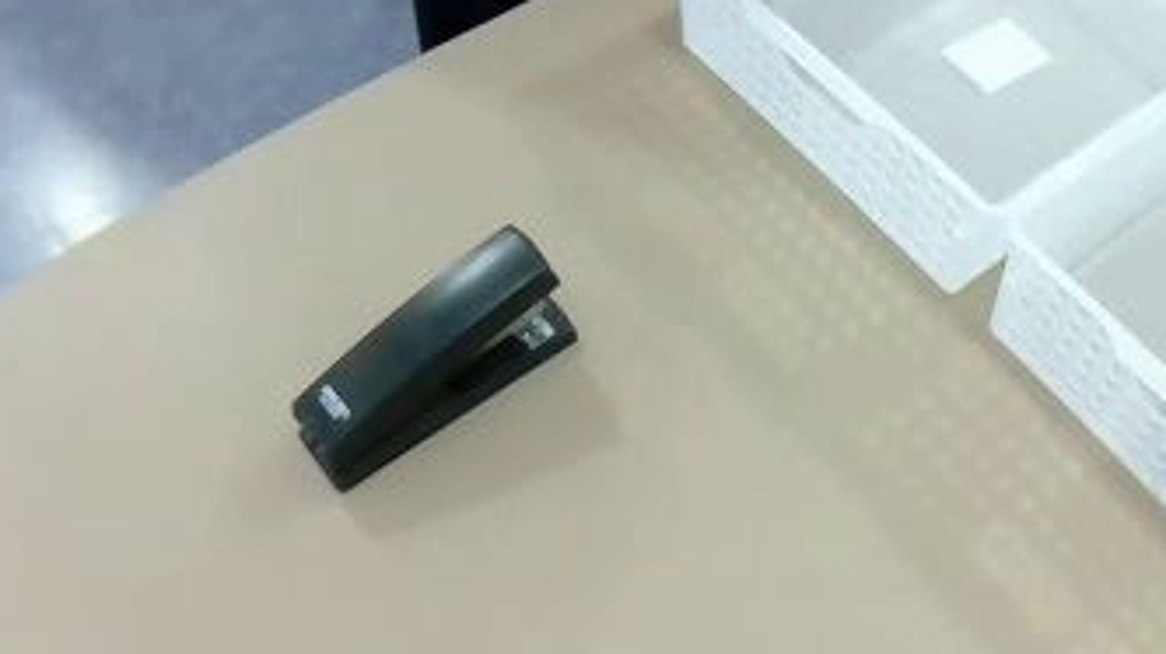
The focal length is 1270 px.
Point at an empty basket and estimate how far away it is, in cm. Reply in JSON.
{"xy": [810, 110], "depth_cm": 55.7}
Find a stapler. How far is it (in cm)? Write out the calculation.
Location: (432, 358)
Edges: (302, 442), (555, 274)
Size in pixels = √((555 − 302)² + (442 − 274)²) = 304 px
Physical size ≈ 11.6 cm
Distance from the camera = focal length × physical size / size in pixels = 1270 × 11.6 / 304 = 48.5 cm
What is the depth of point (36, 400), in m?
0.508
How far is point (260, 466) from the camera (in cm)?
49.8
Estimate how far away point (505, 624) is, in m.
0.469
